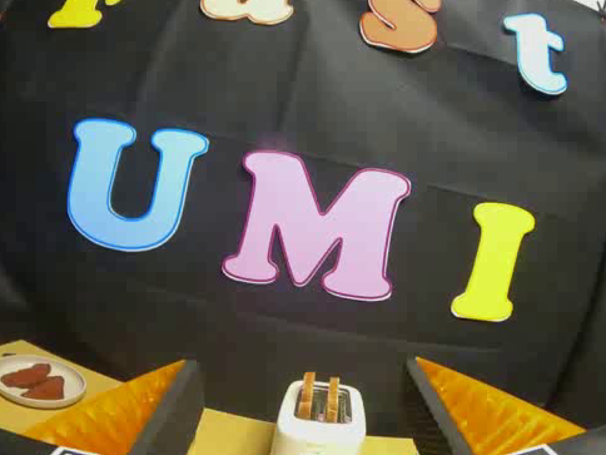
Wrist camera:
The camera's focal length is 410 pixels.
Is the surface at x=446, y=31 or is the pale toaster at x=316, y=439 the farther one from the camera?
The surface at x=446, y=31
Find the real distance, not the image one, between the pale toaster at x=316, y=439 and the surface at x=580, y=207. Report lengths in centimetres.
Around 80.1 cm
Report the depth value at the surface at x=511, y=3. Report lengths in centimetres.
Around 84.2 cm
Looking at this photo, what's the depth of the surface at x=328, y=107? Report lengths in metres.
Around 0.830 m
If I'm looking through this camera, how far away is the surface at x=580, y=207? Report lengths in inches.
Around 31.6 in
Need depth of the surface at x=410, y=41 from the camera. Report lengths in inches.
Around 33.2 in
